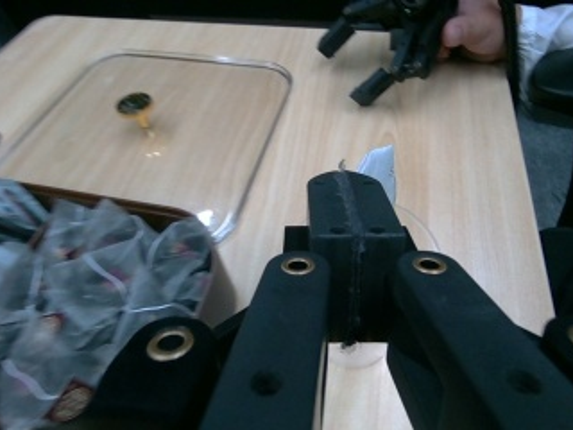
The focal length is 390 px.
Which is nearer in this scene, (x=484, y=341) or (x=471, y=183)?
(x=484, y=341)

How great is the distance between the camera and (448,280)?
0.236ft

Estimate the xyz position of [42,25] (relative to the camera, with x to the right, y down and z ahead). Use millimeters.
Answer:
(-324, -252, 540)

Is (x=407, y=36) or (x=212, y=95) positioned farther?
(x=212, y=95)

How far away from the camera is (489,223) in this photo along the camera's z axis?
291 mm

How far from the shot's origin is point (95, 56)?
0.482 metres

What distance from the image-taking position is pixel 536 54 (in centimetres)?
37.0

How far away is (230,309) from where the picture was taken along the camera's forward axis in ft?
0.835

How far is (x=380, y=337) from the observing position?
0.297 feet

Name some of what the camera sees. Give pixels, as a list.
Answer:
- clear lid (205, 115)
- small grey-white sachet (380, 167)
- small clear plastic cup (418, 223)

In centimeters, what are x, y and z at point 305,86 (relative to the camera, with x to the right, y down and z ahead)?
(2.1, -13.6, 41.1)

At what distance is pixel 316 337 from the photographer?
0.060m

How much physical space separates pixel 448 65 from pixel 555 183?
2.873 feet

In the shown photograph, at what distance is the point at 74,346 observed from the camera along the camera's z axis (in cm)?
19.5

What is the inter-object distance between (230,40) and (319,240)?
0.455 m

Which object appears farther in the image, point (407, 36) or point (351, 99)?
point (351, 99)

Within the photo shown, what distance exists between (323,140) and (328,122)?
25 millimetres

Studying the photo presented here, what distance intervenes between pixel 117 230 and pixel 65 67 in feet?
1.127
